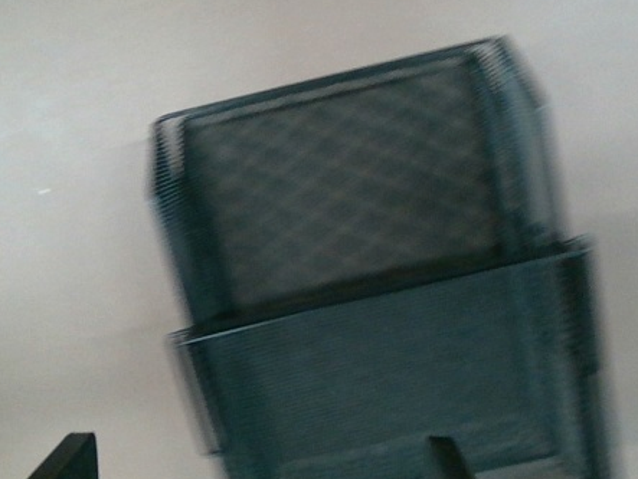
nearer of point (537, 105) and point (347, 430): Point (537, 105).
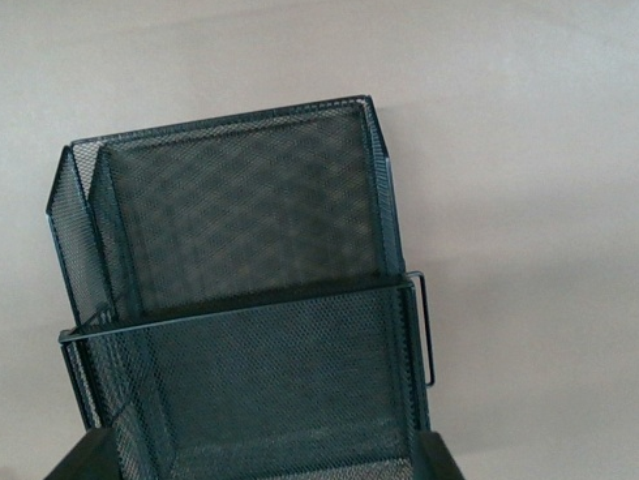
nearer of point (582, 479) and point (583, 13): Point (583, 13).
